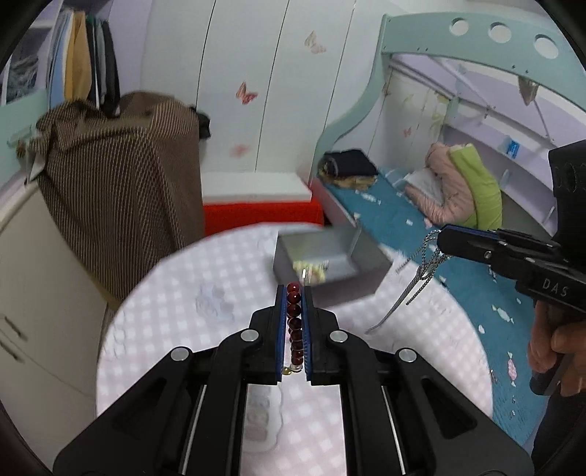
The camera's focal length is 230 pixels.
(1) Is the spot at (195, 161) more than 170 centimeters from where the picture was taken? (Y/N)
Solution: N
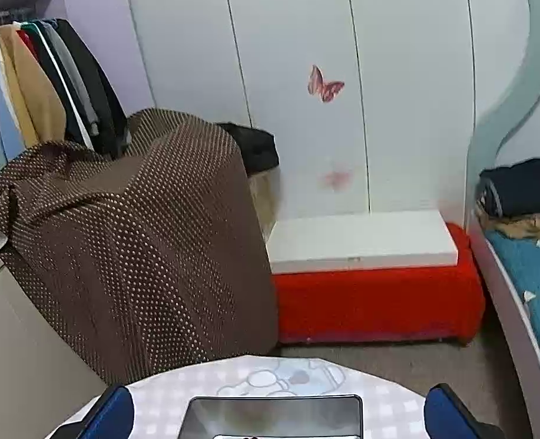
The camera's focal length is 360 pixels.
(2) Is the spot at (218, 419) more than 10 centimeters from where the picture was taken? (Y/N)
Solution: Y
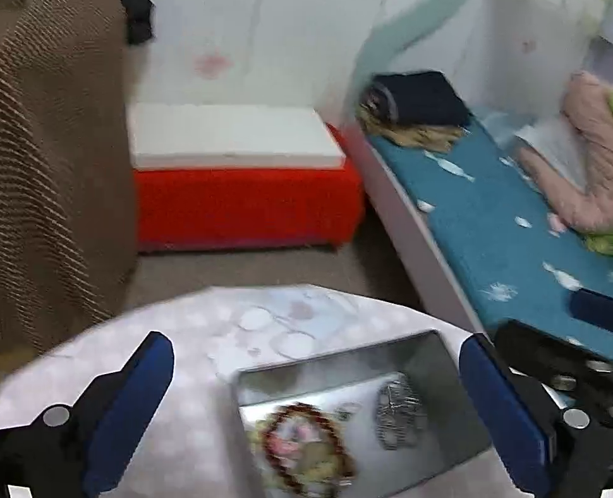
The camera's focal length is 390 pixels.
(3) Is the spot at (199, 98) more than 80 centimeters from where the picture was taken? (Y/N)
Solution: Y
